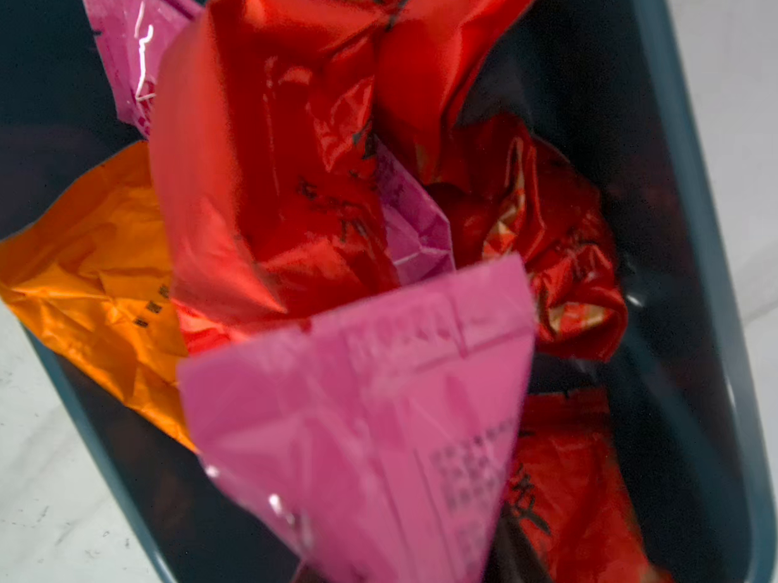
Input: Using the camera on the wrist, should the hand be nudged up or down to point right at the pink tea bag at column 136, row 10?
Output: Up.
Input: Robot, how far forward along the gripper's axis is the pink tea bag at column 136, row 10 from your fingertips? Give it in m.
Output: 0.060m.
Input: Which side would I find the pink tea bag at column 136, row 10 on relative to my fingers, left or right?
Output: Left.
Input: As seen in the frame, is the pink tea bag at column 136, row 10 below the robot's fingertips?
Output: No.
